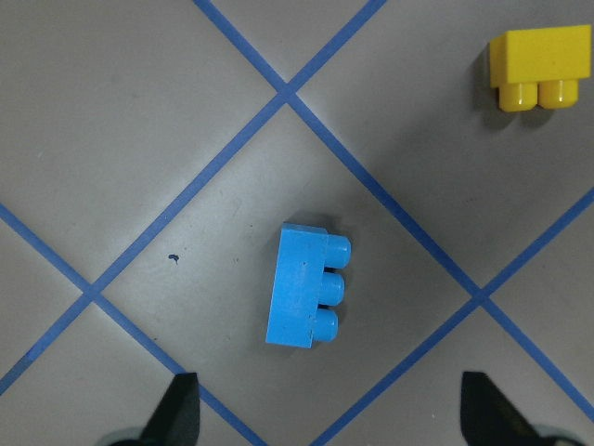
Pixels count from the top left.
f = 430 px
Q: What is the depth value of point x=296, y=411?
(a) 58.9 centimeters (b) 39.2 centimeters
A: b
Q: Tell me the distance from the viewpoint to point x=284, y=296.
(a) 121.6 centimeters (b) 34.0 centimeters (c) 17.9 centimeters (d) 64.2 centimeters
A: b
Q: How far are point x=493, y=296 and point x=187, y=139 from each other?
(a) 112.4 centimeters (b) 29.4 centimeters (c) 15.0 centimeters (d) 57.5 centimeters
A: b
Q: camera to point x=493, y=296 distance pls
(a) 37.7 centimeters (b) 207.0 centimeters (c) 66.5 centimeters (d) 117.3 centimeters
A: a
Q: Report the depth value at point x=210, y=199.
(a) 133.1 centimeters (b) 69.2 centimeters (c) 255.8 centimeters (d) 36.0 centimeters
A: d
